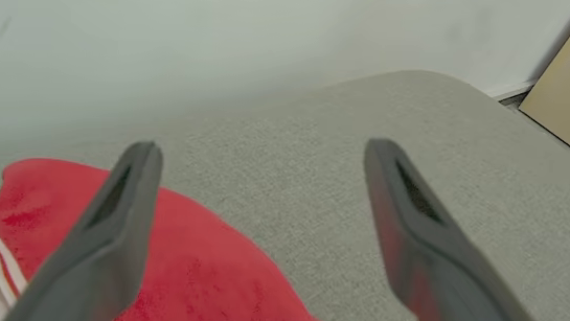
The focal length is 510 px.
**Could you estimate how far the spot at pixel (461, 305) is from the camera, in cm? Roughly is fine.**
7

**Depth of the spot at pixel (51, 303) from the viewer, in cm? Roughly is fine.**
7

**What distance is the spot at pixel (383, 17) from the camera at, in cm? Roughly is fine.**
67

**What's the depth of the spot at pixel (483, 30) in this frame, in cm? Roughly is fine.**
89

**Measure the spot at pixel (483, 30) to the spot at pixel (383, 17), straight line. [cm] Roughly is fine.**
31

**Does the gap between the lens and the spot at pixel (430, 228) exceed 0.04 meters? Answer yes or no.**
yes

